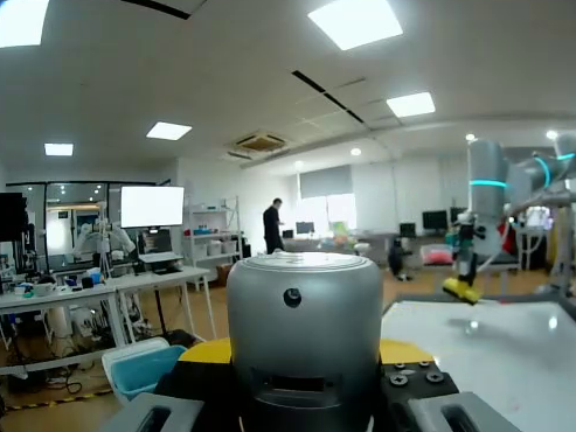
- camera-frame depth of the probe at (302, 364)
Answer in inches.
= 2.5
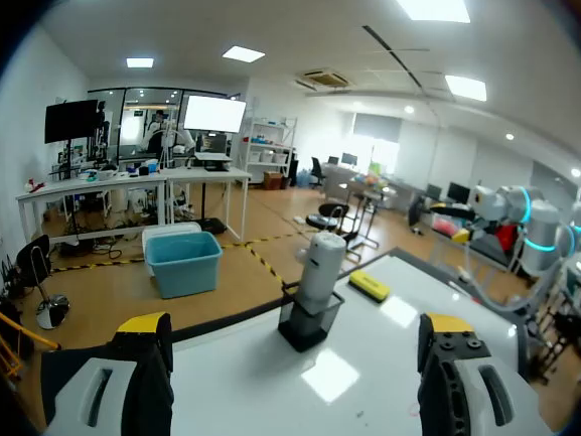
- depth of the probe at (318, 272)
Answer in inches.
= 11.0
